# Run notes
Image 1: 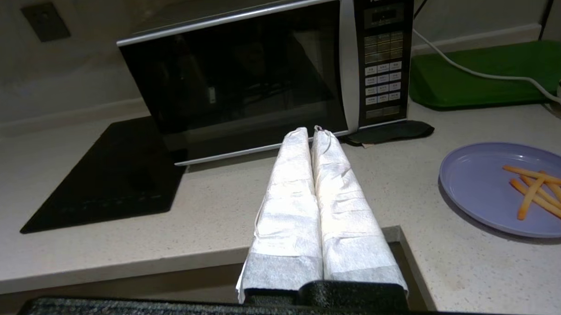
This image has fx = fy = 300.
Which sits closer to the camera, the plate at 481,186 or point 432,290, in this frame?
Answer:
Should be point 432,290.
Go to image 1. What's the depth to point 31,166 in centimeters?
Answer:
Maybe 81.4 cm.
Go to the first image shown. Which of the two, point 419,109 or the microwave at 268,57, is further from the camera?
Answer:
Point 419,109, it's more distant.
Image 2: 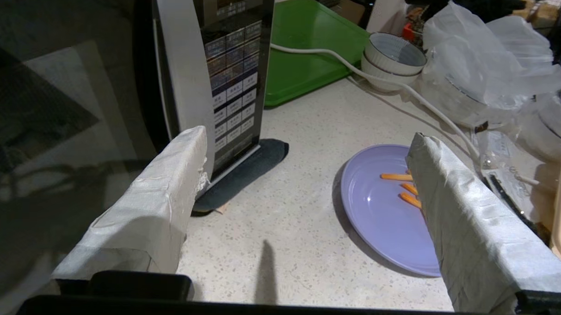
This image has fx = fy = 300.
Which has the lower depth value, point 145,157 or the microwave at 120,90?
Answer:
The microwave at 120,90, I think.
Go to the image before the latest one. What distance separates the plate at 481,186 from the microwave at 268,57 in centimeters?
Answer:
It comes to 40.0 cm.
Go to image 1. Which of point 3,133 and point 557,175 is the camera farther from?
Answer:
The more distant is point 3,133.
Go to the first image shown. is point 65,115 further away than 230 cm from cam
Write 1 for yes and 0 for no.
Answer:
0
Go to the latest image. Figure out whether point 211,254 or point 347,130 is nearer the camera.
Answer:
I'd say point 211,254.
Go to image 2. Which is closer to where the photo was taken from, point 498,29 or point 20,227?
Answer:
Point 20,227, I think.
